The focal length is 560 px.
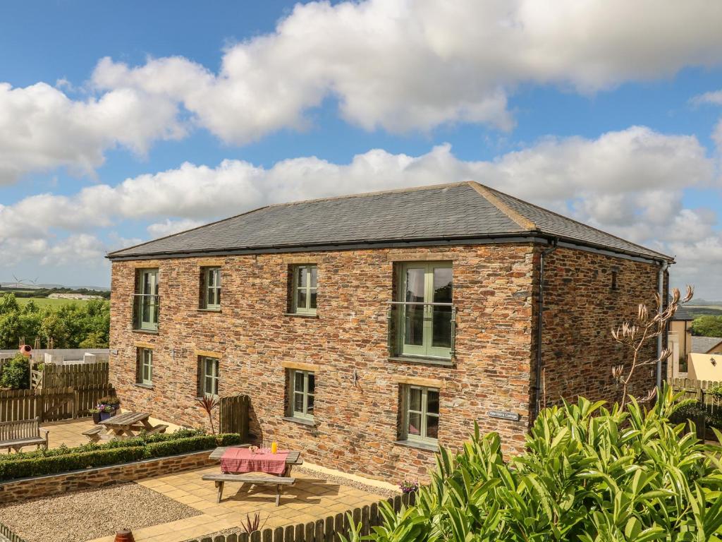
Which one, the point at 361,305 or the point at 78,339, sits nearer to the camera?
the point at 361,305

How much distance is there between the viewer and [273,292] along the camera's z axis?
15352mm

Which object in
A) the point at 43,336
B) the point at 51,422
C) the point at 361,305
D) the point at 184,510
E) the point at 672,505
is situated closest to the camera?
the point at 672,505

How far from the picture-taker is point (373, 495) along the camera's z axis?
12.1 metres

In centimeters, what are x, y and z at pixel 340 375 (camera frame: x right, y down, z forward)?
(-49, 255, 1373)

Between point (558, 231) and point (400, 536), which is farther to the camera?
point (558, 231)

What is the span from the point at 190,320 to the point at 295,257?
5.05m

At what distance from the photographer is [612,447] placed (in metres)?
5.13

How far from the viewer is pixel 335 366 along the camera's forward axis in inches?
545

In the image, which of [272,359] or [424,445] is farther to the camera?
[272,359]

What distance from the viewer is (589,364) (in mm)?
13062

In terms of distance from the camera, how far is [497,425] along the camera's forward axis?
11.2 meters

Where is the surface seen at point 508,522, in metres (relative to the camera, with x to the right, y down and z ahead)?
(1.17, 2.00, 4.50)

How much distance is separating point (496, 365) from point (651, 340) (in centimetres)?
746

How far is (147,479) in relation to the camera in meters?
13.0

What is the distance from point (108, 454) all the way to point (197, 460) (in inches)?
84.0

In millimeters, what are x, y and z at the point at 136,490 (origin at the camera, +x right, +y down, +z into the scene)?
(-4829, 4723, 12148)

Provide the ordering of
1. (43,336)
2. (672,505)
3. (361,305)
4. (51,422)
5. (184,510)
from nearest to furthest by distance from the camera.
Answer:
1. (672,505)
2. (184,510)
3. (361,305)
4. (51,422)
5. (43,336)

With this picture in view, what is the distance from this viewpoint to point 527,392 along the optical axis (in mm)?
10875

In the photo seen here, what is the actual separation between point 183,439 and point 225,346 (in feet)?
11.0

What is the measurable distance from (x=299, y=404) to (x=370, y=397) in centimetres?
259

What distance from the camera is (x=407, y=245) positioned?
12.7 m

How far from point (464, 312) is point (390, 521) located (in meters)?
7.05
